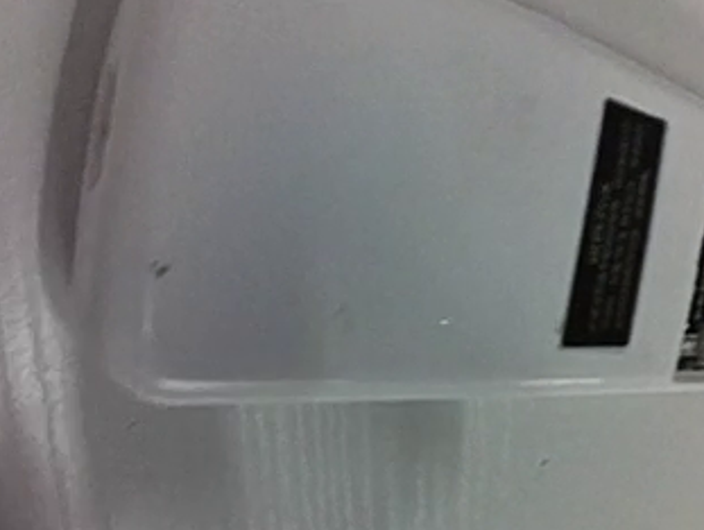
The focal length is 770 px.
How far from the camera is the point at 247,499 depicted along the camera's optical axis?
10.5 centimetres

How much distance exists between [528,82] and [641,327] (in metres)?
0.048

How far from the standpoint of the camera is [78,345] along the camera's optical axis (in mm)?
89

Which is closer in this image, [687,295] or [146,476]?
[146,476]

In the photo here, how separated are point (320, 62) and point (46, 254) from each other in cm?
3.8

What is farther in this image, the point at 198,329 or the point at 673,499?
the point at 673,499

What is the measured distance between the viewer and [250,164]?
3.13 inches

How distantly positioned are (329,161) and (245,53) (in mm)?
15

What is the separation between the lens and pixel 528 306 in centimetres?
10.5

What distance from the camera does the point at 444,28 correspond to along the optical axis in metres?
0.090

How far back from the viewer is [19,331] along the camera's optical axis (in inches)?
3.34

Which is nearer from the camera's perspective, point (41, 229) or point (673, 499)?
point (41, 229)

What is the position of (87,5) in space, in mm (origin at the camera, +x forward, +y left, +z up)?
(83, 31, 30)

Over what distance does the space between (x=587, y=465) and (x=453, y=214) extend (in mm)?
80

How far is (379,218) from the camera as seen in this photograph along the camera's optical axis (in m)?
0.089

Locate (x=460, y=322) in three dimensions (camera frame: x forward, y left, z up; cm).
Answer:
(9.9, -1.4, -0.7)

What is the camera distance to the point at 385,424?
117mm

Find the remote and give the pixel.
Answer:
(381, 173)
